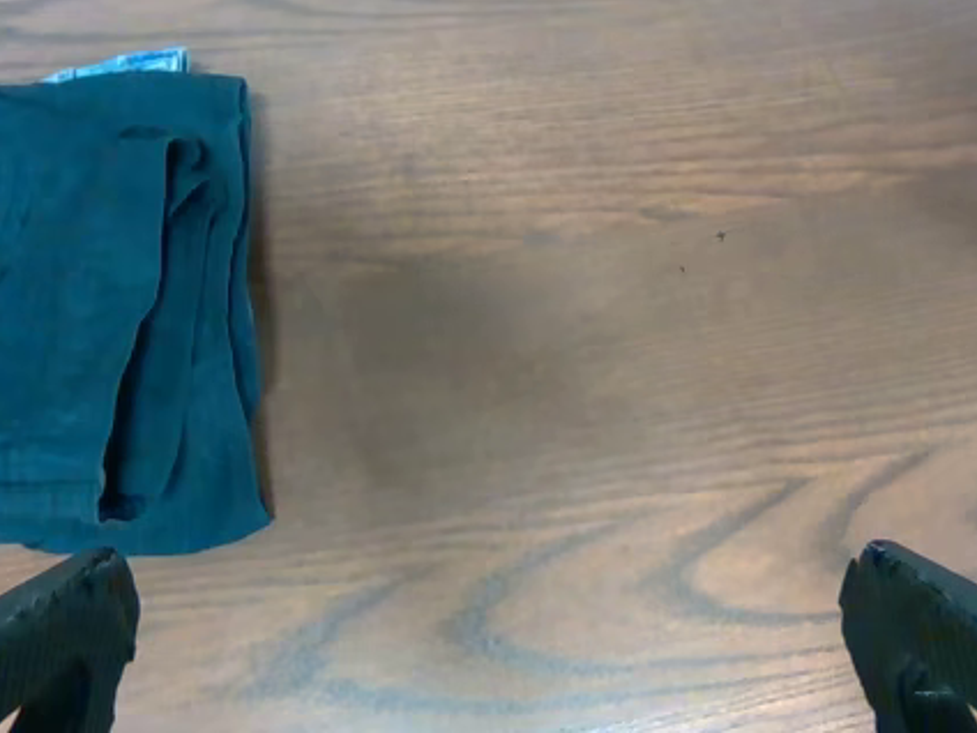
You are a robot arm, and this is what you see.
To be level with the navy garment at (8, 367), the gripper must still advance 24.0 cm.
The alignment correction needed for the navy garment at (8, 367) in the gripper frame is 23.3 cm to the left and 10.7 cm down.
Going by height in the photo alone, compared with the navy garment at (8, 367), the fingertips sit lower.
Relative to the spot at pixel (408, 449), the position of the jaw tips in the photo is lower.
